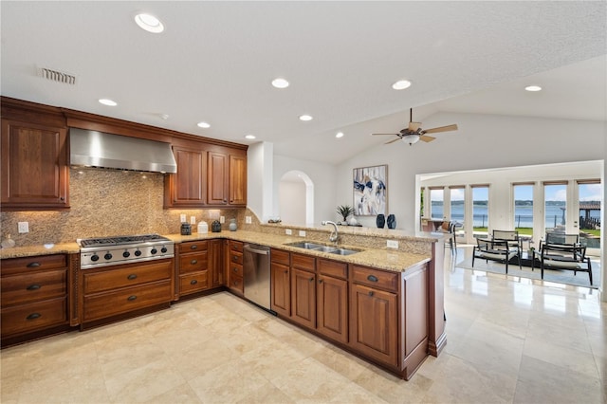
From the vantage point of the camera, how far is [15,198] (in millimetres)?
2666

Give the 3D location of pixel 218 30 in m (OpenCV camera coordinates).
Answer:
(-0.51, -1.02, 1.54)

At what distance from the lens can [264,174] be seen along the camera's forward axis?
4414 mm

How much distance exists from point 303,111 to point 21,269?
3.28 metres

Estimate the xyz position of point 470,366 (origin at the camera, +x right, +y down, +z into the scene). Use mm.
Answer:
(1454, 1429, 2232)

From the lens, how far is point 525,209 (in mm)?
8117

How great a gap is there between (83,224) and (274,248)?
2.52 meters

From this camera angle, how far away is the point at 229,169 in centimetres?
447

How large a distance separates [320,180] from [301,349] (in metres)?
5.84

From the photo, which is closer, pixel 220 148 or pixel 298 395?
pixel 298 395

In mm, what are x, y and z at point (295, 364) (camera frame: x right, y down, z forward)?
(-71, 1428, 2256)

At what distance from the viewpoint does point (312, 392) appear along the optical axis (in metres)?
1.93

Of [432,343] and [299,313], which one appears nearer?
[432,343]

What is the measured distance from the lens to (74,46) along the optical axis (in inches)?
67.4

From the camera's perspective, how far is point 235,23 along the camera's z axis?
147 centimetres

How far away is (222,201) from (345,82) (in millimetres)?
2933

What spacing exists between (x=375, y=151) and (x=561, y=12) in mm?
6374

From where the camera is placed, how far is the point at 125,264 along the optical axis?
3.05 metres

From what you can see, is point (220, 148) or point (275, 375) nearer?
point (275, 375)

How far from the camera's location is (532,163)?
4945 millimetres

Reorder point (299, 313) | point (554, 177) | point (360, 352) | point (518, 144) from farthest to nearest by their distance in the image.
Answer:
point (554, 177), point (518, 144), point (299, 313), point (360, 352)

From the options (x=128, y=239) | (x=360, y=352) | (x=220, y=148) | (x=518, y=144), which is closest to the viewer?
(x=360, y=352)

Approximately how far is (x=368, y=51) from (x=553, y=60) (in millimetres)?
1304
